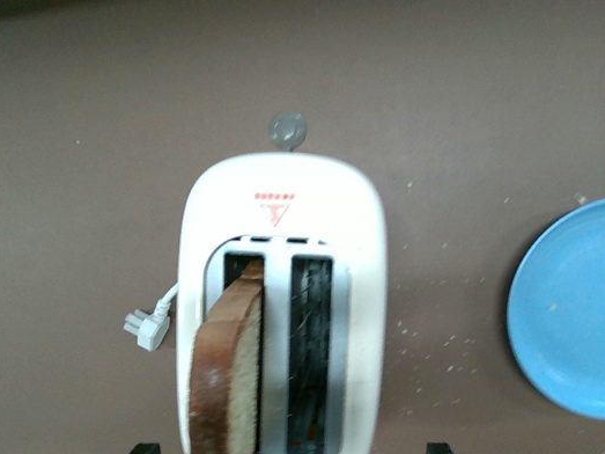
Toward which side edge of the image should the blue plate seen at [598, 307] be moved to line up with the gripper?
left

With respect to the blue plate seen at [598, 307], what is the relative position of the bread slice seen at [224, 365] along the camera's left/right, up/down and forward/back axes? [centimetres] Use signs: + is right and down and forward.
-29.7, 1.6, -20.0

